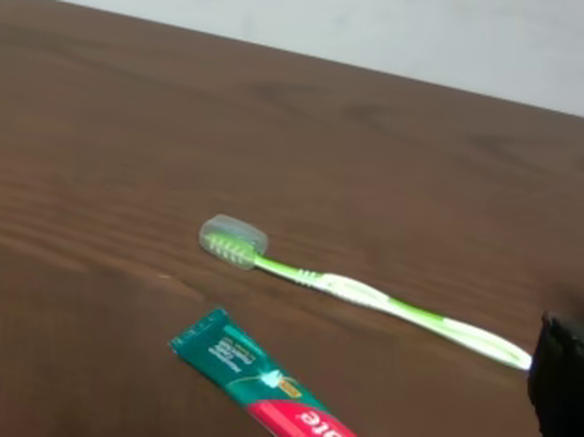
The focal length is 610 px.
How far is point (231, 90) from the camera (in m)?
0.533
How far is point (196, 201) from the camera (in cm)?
39.5
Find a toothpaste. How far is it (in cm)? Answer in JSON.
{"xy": [215, 346], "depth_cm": 29.1}
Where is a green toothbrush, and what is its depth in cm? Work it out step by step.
Location: (231, 239)
Opposite edges: (202, 227), (519, 369)
Size in pixels = sqrt((519 - 202)**2 + (369 - 227)**2) = 347 px
Real size ~ 18.8 cm
Depth = focal length * real size / size in pixels = 610 * 18.8 / 347 = 33.0 cm
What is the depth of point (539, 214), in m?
0.450
